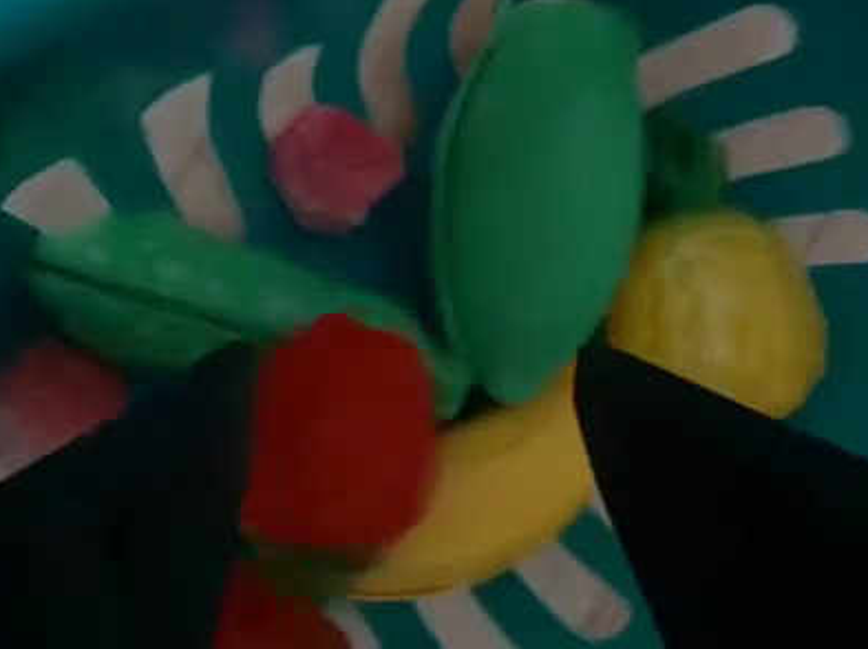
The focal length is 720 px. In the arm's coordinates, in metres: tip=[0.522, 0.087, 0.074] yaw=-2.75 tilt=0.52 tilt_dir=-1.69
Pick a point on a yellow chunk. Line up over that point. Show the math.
Yellow chunk: at (712, 307)
Spot straight below the gripper: (378, 375)
Error right in the picture ≈ 0.082 m
Error up in the picture ≈ 0.013 m
Picture right, in the arm's axes = (cos(yaw), sin(yaw)) = (cos(-2.75), sin(-2.75)) = (-0.924, -0.382)
Picture up, in the arm's axes = (-sin(yaw), cos(yaw)) = (0.382, -0.924)
Move = error right · picture right + error up · picture up = 0.082 · (-0.924, -0.382) + 0.013 · (0.382, -0.924) = (-0.071, -0.043) m
Target = tip + move = (0.522, 0.087) + (-0.071, -0.043) = (0.451, 0.044) m
Distance to move = √((-0.071)² + (-0.043)²) = 0.083 m
Already lined up (within 0.02 m)? 0.083 ≥ 0.02, so no
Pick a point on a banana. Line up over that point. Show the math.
Banana: at (491, 484)
Spot straight below the gripper: (378, 375)
Error right in the picture ≈ 0.031 m
Error up in the picture ≈ -0.026 m
Picture right, in the arm's axes = (cos(yaw), sin(yaw)) = (cos(-2.75), sin(-2.75)) = (-0.924, -0.382)
Picture up, in the arm's axes = (-sin(yaw), cos(yaw)) = (0.382, -0.924)
Move = error right · picture right + error up · picture up = 0.031 · (-0.924, -0.382) + (-0.026) · (0.382, -0.924) = (-0.039, 0.012) m
Target = tip + move = (0.522, 0.087) + (-0.039, 0.012) = (0.483, 0.099) m
Distance to move = √((-0.039)² + 0.012²) = 0.041 m
Already lined up (within 0.02 m)? 0.041 ≥ 0.02, so no
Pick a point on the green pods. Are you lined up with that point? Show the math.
Green pods: at (535, 186)
Spot straight below the gripper: (378, 375)
Error right in the picture ≈ 0.038 m
Error up in the picture ≈ 0.038 m
Picture right, in the arm's axes = (cos(yaw), sin(yaw)) = (cos(-2.75), sin(-2.75)) = (-0.924, -0.382)
Picture up, in the arm's axes = (-sin(yaw), cos(yaw)) = (0.382, -0.924)
Move = error right · picture right + error up · picture up = 0.038 · (-0.924, -0.382) + 0.038 · (0.382, -0.924) = (-0.021, -0.050) m
Target = tip + move = (0.522, 0.087) + (-0.021, -0.050) = (0.501, 0.037) m
Distance to move = √((-0.021)² + (-0.050)²) = 0.054 m
Lined up (within 0.02 m)? 0.054 ≥ 0.02, so no
